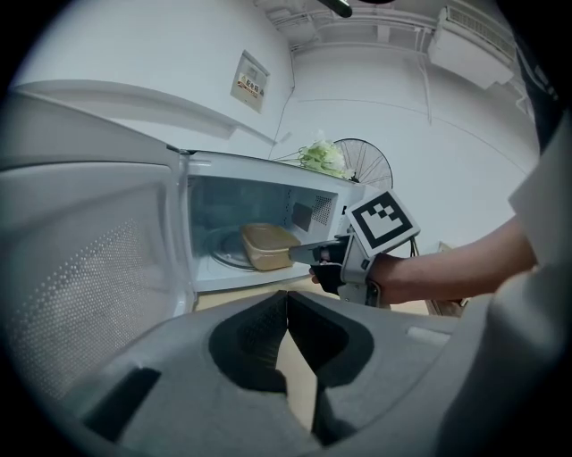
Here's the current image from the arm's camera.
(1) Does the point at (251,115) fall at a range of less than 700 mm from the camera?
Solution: no
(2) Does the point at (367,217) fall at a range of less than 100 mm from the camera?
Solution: no
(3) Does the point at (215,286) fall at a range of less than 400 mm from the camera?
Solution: yes
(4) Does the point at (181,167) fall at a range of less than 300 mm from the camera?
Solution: yes
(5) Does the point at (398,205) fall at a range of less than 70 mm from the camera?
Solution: no
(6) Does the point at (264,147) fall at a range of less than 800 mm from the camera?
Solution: no
